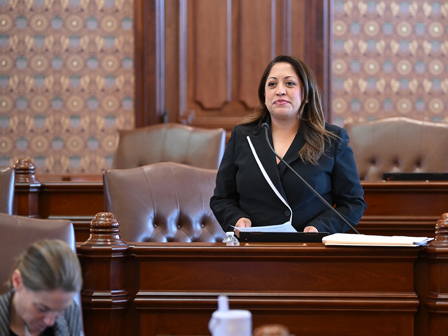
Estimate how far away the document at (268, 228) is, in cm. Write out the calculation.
Endpoints: (232, 226), (293, 226)
Actual span ≈ 22.3 cm
Apparent span = 293 - 232 = 61 px
Focal length ≈ 1810 px
Depth = focal length × actual span / apparent span = 1810 × 22.3 / 61 = 661.7 cm
